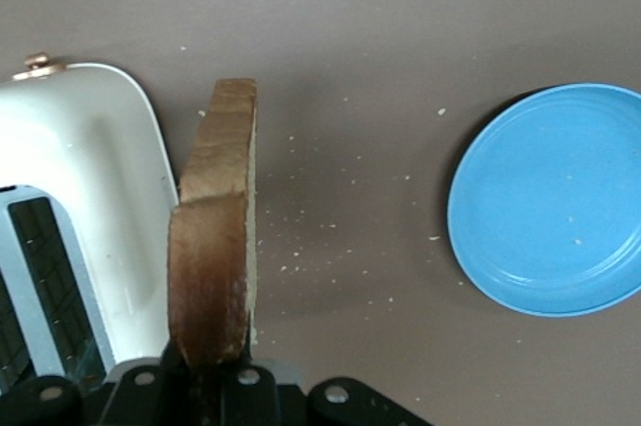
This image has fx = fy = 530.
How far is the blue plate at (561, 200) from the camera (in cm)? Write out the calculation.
Actual size ≈ 19.5 cm
Edge pixels: (561, 87), (561, 315)
Apparent size = 315 - 87 = 228 px
Distance from the camera = focal length × actual size / apparent size = 530 × 19.5 / 228 = 45.3 cm
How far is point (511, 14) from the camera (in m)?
0.413
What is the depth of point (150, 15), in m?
0.420
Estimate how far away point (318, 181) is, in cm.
44.7
